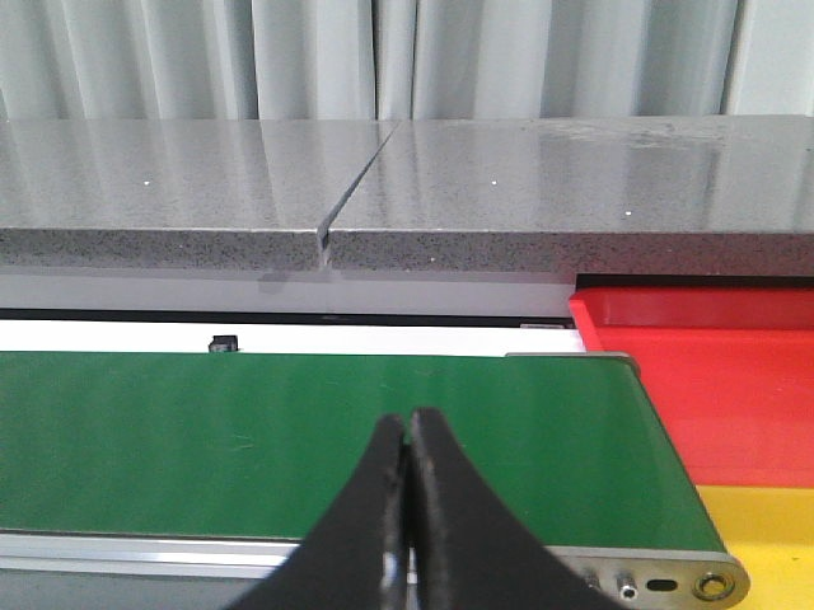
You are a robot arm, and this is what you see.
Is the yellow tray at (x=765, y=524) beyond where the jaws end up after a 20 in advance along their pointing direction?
No
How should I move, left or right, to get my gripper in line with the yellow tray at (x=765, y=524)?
Right
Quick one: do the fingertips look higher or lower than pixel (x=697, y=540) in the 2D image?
Higher
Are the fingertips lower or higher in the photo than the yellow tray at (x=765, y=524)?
Higher
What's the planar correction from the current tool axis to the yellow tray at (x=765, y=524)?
Right 7.2 in; down 6.2 in
